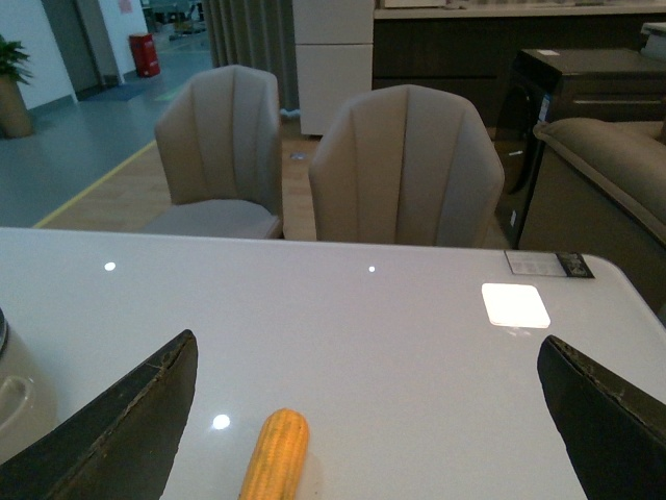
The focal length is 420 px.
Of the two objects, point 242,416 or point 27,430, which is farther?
point 242,416

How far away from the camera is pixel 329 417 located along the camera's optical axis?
480 millimetres

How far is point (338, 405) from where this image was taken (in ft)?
1.627

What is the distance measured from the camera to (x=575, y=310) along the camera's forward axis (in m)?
0.644

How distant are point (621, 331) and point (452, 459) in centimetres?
36.1

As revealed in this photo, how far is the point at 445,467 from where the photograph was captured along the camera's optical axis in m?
0.431

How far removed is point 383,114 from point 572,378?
0.989 metres

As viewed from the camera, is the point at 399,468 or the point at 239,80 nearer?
the point at 399,468

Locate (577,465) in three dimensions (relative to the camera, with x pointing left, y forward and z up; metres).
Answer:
(-0.052, 0.087, -0.045)

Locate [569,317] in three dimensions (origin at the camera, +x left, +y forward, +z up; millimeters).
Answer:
(-364, 633, -96)

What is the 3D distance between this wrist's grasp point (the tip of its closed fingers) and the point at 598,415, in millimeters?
49

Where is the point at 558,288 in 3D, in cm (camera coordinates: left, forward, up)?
(-37.8, 69.3, -5.6)

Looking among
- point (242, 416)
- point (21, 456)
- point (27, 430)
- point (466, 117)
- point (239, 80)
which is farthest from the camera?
point (239, 80)

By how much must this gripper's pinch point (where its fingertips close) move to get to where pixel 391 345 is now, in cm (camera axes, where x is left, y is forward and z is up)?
(-7.5, 48.6, -10.5)

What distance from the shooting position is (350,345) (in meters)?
0.586

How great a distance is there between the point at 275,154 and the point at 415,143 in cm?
52.6

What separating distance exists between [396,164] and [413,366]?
0.622m

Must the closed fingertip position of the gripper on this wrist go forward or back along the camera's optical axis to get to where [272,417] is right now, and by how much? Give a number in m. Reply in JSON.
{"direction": "forward", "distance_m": 0.316}

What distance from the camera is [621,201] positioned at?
1216 mm

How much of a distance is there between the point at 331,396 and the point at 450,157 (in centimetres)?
71.2

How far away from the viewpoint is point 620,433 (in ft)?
0.246

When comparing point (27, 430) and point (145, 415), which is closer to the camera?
point (145, 415)

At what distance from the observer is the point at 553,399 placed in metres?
0.094

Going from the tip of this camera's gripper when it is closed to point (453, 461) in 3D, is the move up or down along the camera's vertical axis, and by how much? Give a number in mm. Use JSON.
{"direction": "down", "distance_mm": 197}

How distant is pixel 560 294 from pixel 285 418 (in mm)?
509

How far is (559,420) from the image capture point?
0.301 feet

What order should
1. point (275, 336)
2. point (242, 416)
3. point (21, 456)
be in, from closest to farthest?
point (21, 456), point (242, 416), point (275, 336)
